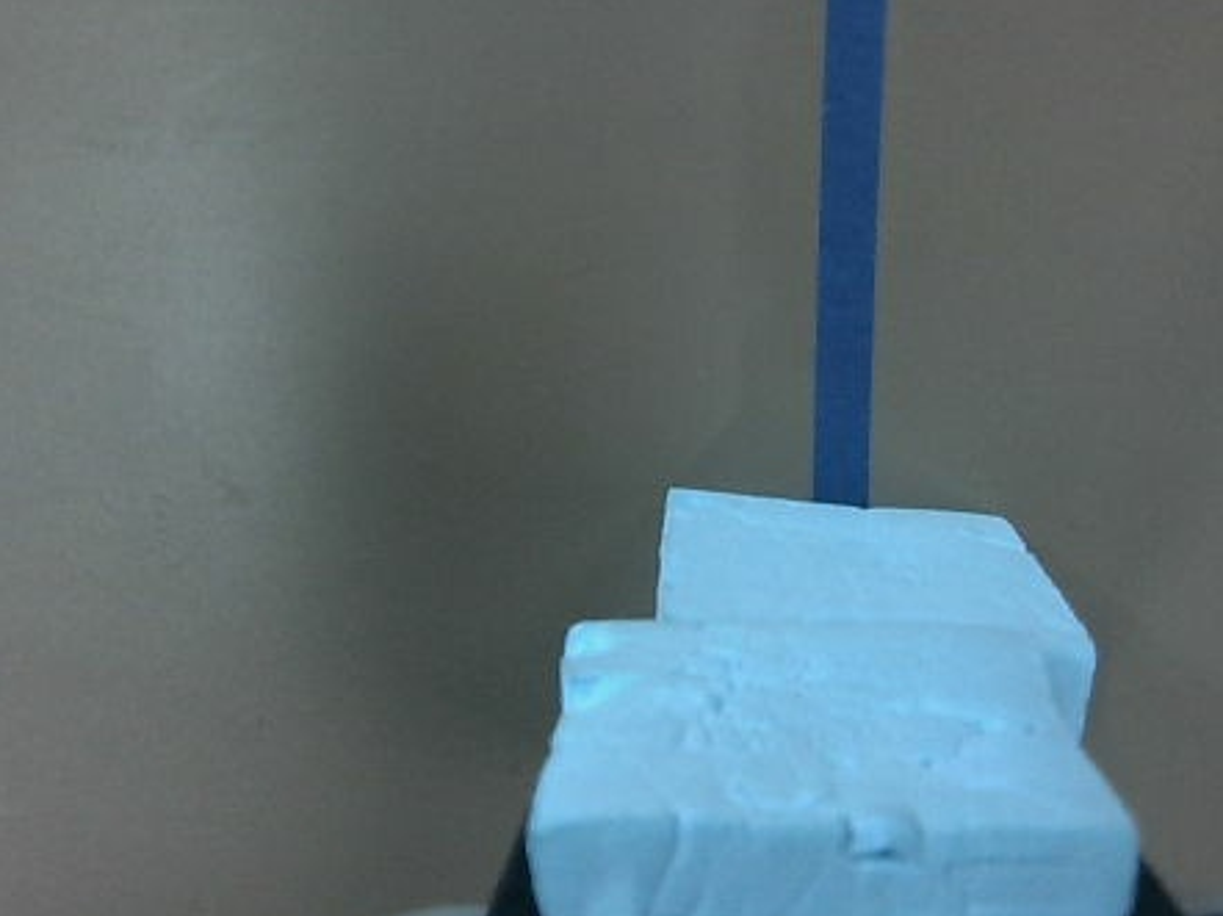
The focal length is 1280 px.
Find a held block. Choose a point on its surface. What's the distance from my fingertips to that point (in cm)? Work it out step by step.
Where the fingertips would meet: pixel (804, 830), depth ≈ 16.0 cm
Held block: pixel (834, 837), depth ≈ 12.5 cm
Forward = object depth − fingertip depth = 12.5 − 16.0 = -3.5 cm
Right of the fingertips ≈ 0.0 cm
Down from the fingertips ≈ -1.2 cm
Total distance = √(forward² + right² + down²) = √((-3.5)² + 0.0² + (-1.2)²) = 3.7 cm
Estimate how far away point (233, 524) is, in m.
0.23
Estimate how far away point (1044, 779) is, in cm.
13.4
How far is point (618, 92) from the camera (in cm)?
21.5
